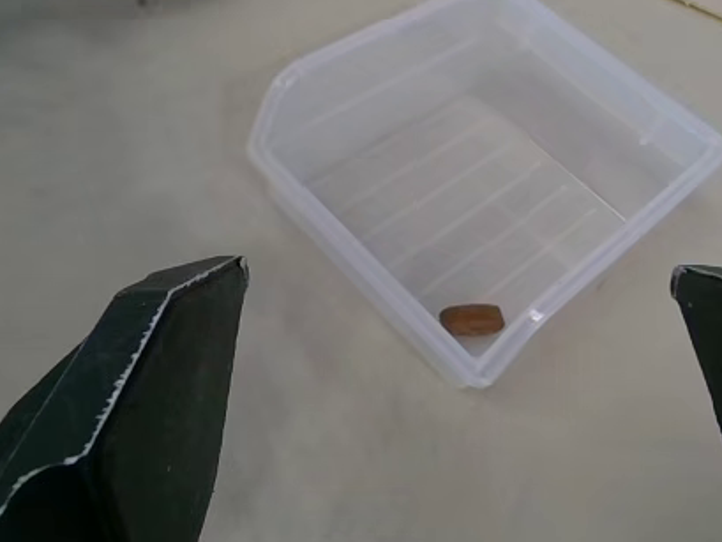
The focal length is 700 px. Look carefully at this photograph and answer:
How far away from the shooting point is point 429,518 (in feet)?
0.614

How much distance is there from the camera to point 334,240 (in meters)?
0.218

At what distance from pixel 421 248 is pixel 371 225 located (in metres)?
0.018

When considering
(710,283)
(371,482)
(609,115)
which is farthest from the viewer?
(609,115)

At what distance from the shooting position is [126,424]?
65mm

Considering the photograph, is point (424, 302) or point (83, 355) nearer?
point (83, 355)

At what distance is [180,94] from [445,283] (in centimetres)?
12.2

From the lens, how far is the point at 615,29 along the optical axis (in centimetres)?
30.9

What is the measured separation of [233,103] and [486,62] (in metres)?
0.104

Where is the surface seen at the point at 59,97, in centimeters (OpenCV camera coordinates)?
(-10.7, -6.2, 25.0)

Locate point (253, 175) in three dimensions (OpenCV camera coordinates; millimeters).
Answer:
(-37, -33, 241)

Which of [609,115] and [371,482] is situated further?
[609,115]

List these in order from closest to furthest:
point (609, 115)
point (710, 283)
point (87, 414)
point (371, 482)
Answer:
point (87, 414), point (710, 283), point (371, 482), point (609, 115)

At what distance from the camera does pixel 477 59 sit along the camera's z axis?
0.909ft

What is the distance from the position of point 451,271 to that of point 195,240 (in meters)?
0.082

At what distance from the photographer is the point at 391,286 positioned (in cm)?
20.6

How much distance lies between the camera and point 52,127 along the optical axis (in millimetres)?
242

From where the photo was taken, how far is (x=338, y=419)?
19.9cm

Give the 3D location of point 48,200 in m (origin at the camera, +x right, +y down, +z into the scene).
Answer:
(-0.099, -0.023, 0.227)

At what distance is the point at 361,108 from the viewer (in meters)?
0.251

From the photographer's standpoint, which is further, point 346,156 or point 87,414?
point 346,156

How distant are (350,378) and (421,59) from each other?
0.415ft
